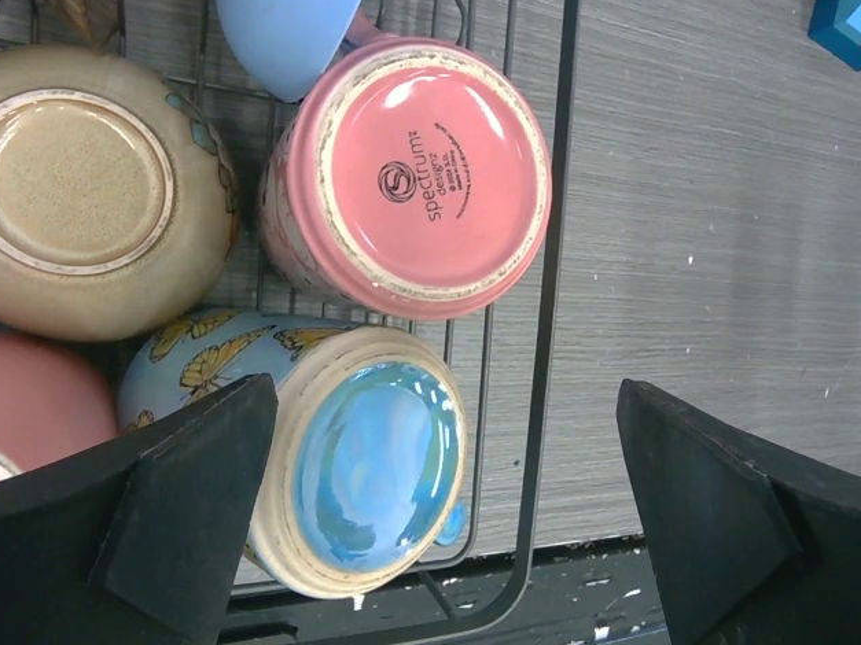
The side of the gripper that the pink mug at pixel (408, 184) is on is the left.
